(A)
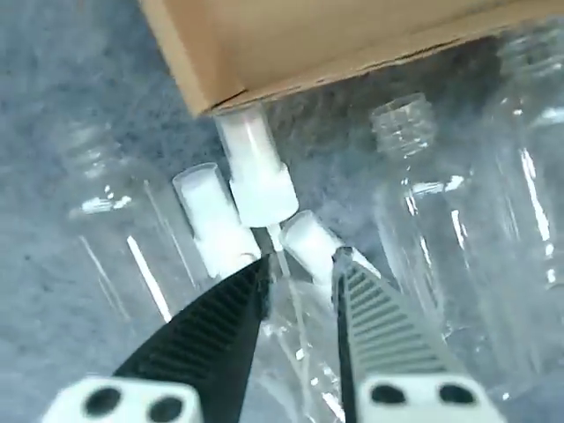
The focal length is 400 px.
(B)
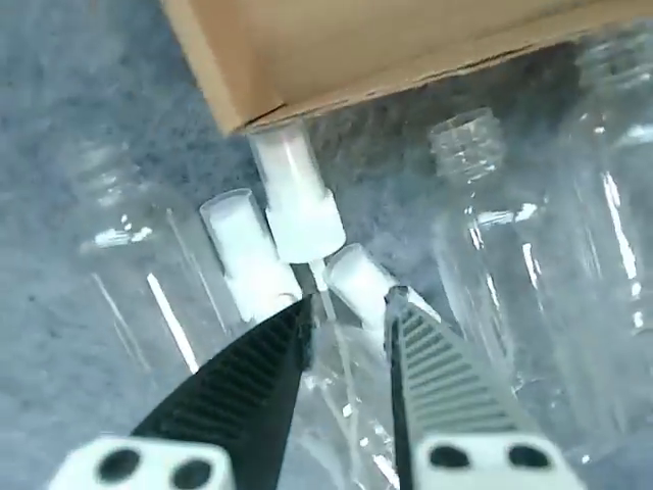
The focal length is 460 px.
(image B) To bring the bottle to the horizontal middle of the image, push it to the left.
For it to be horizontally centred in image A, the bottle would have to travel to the left.
